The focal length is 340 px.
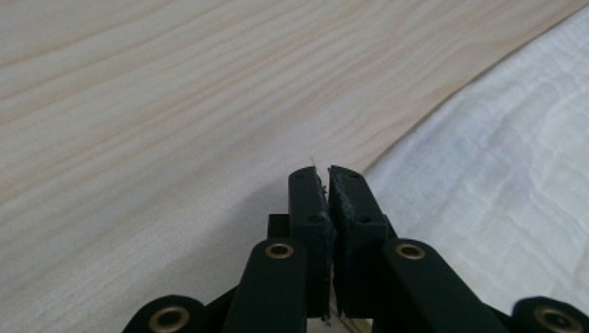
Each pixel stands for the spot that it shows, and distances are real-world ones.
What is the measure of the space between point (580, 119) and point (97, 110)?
0.200 metres

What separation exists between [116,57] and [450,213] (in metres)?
0.141

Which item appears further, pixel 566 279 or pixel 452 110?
pixel 452 110

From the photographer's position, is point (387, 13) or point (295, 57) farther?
point (387, 13)

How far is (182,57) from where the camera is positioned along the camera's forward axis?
140mm

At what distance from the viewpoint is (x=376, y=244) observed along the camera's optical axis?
7.5 centimetres

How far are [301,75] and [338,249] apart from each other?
85 millimetres

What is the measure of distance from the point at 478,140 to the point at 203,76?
0.373 feet

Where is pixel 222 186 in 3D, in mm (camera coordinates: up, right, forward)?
(-7, -24, 116)

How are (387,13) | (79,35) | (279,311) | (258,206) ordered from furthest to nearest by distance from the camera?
(387,13), (79,35), (258,206), (279,311)

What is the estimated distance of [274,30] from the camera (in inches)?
6.08

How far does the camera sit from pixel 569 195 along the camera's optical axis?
131mm

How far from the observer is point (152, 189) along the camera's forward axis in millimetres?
112

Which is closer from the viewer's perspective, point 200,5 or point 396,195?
point 396,195

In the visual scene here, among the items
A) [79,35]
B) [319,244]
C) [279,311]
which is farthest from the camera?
[79,35]

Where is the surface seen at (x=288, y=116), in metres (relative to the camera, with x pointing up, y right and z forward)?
(0.019, -0.002, 0.133)

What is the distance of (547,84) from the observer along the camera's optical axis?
160 millimetres

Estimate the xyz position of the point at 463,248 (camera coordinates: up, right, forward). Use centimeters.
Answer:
(-2.8, 5.7, 11.6)

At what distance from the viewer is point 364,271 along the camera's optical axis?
7.6cm

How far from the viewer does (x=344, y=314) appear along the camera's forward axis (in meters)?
0.082

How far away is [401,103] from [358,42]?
0.037 metres

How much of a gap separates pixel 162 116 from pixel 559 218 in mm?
151

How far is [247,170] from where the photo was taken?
0.393ft
